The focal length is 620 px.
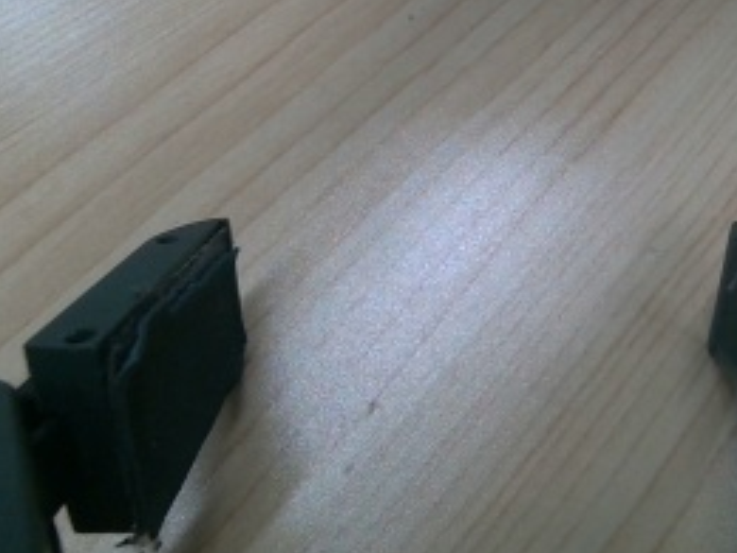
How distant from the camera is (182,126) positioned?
0.13 meters

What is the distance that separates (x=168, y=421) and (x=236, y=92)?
76 mm

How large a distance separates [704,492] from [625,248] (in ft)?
0.14

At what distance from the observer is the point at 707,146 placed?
11.5 cm

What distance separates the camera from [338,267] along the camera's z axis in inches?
4.38

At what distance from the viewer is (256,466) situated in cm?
9.9

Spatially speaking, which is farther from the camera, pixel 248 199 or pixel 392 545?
pixel 248 199

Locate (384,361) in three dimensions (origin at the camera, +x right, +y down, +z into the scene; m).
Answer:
(0.003, 0.014, 0.104)

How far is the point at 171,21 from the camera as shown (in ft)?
0.45

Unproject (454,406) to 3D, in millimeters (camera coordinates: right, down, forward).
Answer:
(14, 21, 99)

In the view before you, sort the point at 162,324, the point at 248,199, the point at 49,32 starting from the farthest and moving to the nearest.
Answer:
the point at 49,32
the point at 248,199
the point at 162,324

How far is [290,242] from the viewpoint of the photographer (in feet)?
0.37

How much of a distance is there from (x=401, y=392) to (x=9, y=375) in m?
0.07

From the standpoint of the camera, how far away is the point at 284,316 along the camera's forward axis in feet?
0.36

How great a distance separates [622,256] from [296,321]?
0.06 m

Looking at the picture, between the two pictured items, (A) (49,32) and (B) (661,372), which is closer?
(B) (661,372)

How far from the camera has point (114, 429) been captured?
0.223 feet

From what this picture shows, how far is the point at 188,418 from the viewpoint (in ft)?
0.27

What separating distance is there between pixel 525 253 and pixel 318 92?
54mm

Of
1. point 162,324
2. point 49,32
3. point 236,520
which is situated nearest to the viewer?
point 162,324

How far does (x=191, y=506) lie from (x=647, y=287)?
0.08 m

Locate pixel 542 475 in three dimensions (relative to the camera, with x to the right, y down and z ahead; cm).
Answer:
(2.7, 3.1, 9.4)

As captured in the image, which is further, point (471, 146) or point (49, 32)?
point (49, 32)
